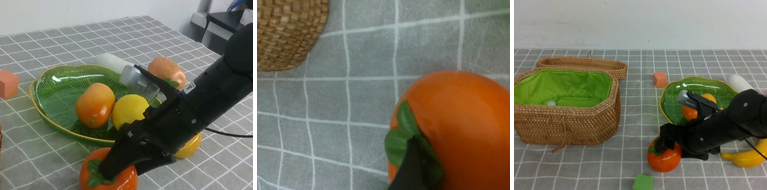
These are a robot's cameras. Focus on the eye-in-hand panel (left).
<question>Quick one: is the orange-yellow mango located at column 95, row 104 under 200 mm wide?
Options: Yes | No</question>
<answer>Yes</answer>
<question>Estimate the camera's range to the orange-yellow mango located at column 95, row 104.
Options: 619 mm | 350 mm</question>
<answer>619 mm</answer>
